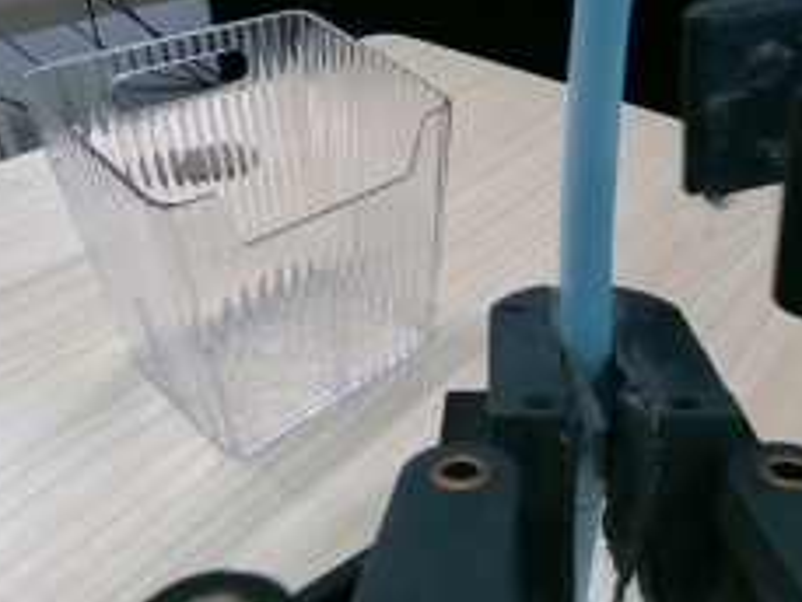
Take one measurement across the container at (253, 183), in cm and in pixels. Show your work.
Physical span ≈ 14.3 cm
Edge pixels: (206, 28), (355, 387)
Span in pixels = sqrt((355 - 206)^2 + (387 - 28)^2) = 389 px
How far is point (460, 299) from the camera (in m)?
0.349
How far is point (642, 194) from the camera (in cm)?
43.8
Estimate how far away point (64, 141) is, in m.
0.221
